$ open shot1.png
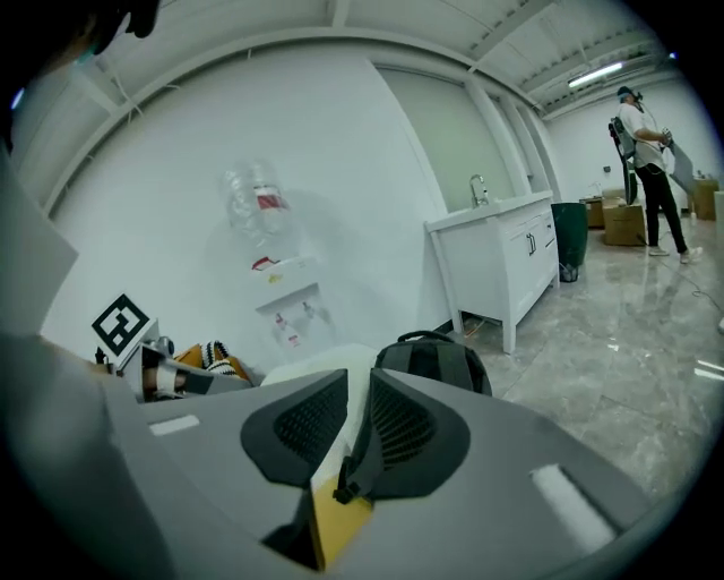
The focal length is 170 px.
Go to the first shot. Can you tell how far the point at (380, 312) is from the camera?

1034 millimeters

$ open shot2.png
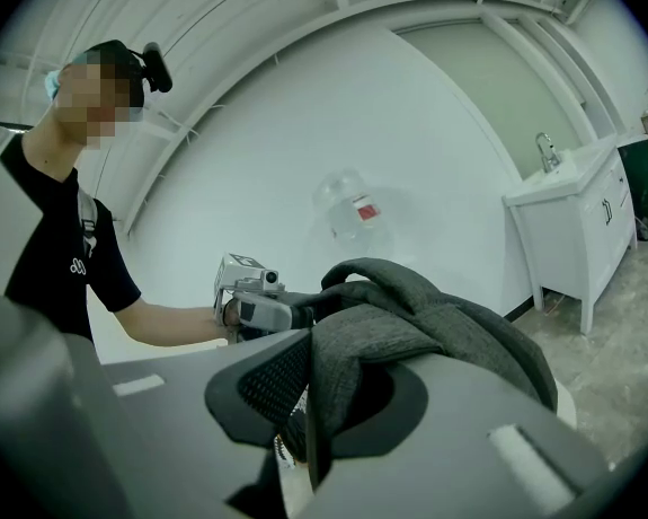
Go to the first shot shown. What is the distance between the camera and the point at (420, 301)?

1111 millimeters

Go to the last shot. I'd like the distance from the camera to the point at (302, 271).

1117 millimeters

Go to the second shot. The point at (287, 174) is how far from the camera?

1051 millimeters

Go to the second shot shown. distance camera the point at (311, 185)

1019 millimeters

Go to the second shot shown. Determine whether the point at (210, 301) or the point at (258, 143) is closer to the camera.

The point at (258, 143)

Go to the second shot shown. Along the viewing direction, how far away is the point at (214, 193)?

1245 millimeters

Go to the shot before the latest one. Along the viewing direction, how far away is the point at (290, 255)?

674 millimeters

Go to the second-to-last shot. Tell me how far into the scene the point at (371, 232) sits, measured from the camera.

962 millimeters

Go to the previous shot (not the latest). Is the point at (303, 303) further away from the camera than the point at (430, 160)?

No

